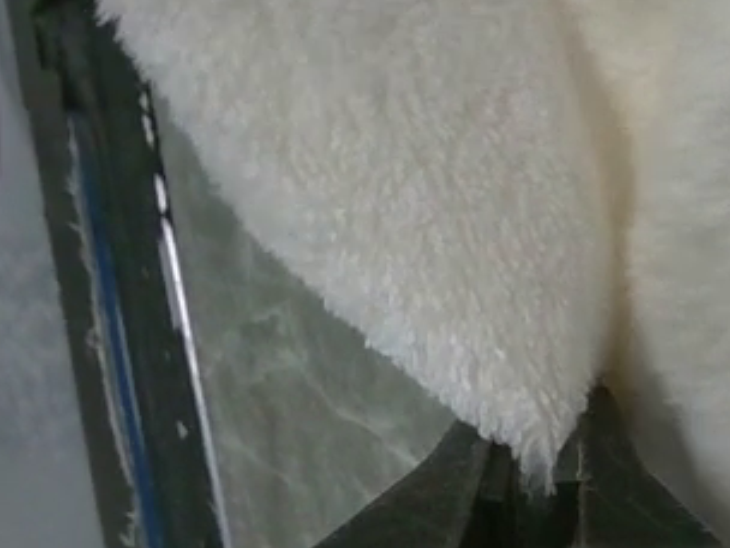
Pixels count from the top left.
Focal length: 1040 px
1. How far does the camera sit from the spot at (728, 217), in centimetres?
Somewhere near 11.5cm.
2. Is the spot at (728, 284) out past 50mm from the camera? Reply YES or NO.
YES
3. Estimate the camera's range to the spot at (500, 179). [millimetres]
It's 127mm away.
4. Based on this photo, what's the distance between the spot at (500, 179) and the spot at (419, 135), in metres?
Close to 0.011m.
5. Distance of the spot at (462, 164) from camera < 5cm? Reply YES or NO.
NO
